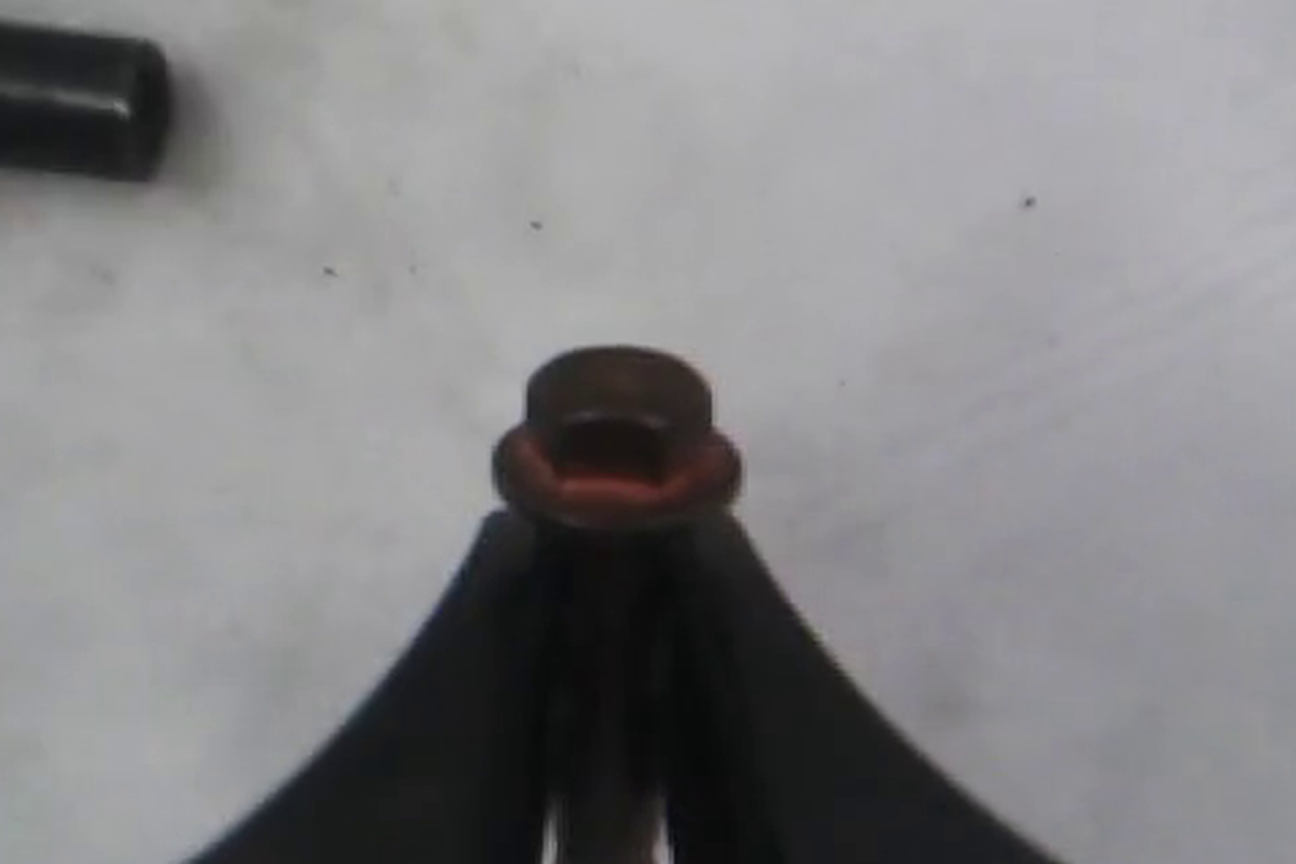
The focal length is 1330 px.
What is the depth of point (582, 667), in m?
0.11
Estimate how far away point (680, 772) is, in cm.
10.3
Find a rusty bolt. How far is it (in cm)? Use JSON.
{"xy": [612, 449], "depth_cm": 10.9}
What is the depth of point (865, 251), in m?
0.19
